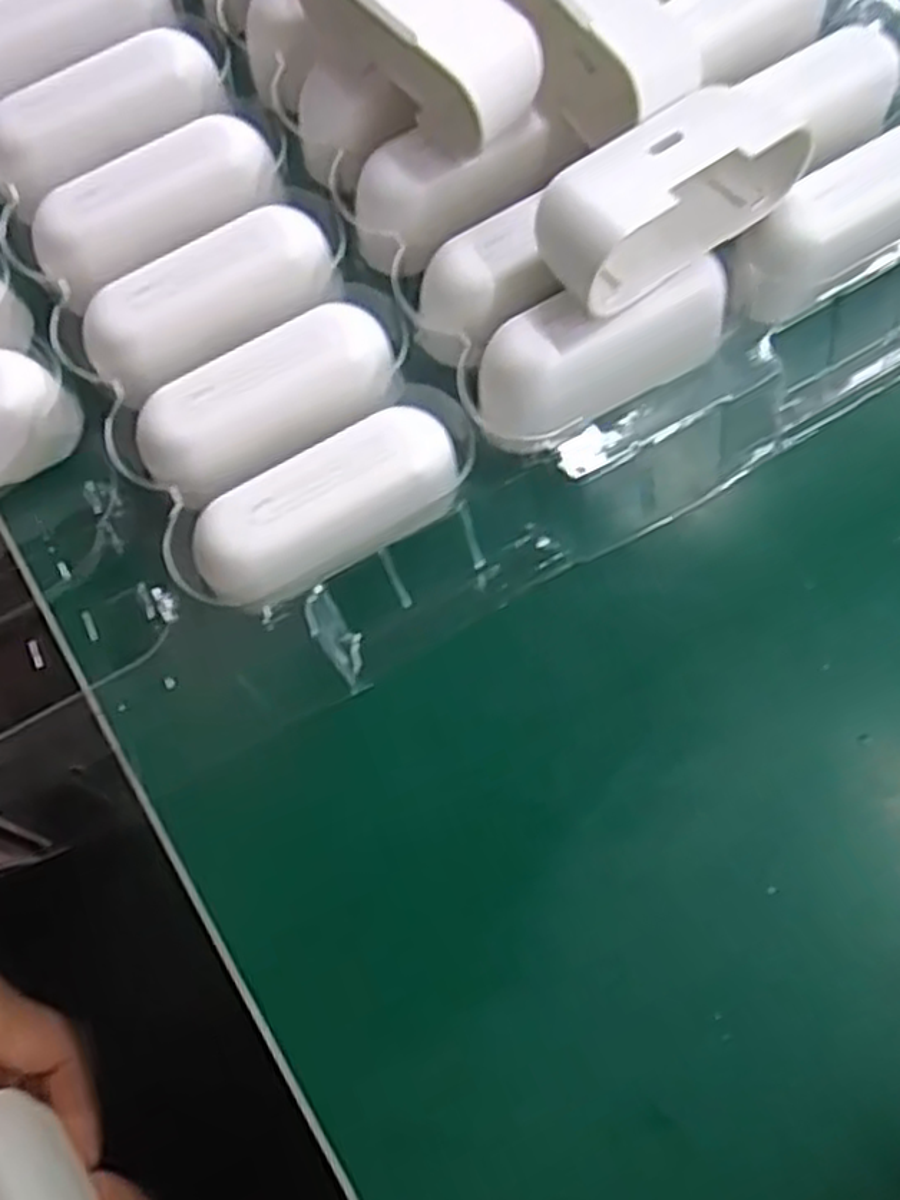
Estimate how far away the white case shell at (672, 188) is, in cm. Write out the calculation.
Edges: (557, 280), (798, 120)
Physical size ≈ 6.5 cm
Size in the image = √((798 − 557)² + (280 − 120)²) = 289 px
Focal length ≈ 950 px
Distance from the camera = focal length × physical size / size in the image = 950 × 6.5 / 289 = 21.4 cm
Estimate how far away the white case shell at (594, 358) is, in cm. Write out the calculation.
Edges: (477, 408), (726, 281)
Physical size ≈ 6.6 cm
Size in the image = √((726 − 477)² + (408 − 281)²) = 280 px
Distance from the camera = focal length × physical size / size in the image = 950 × 6.6 / 280 = 22.4 cm
